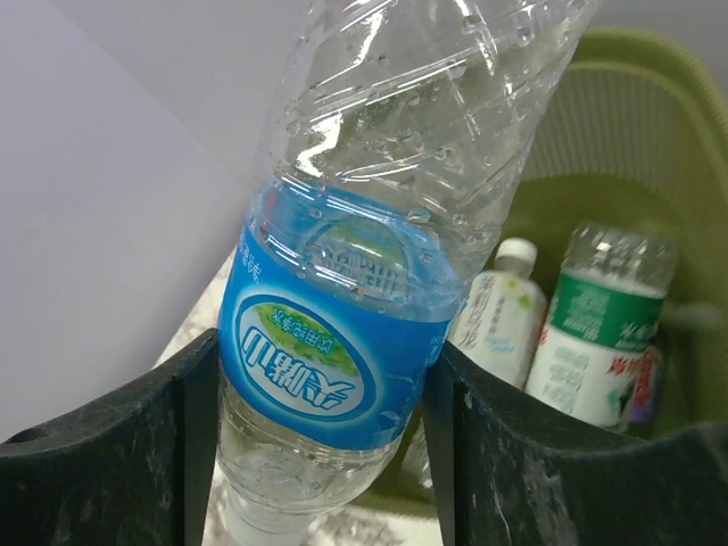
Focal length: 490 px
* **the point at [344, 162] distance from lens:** 11.2 centimeters
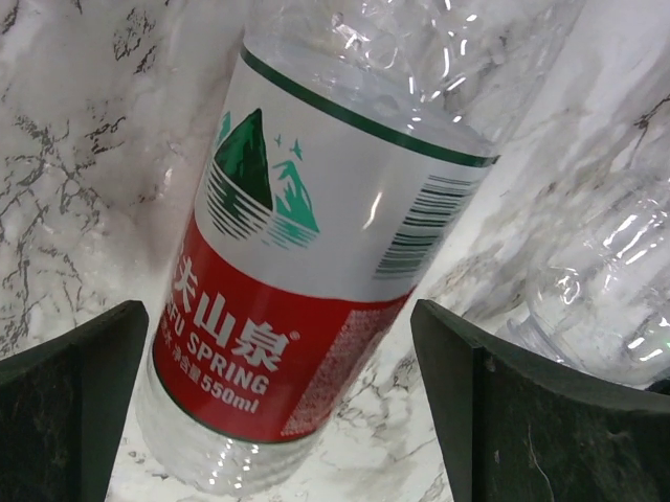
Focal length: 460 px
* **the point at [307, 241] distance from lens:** 9.6 centimeters
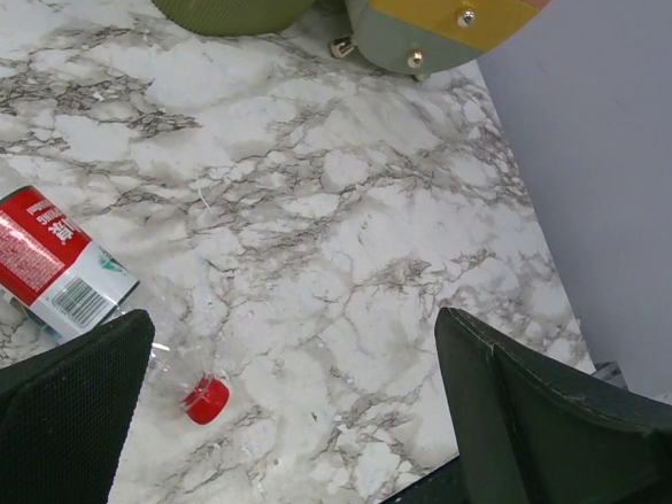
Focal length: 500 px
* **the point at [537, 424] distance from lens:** 8.8 centimeters
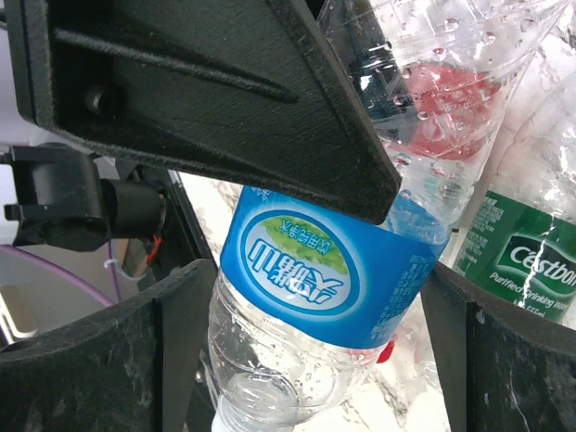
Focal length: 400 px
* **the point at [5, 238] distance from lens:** 33.8 centimeters
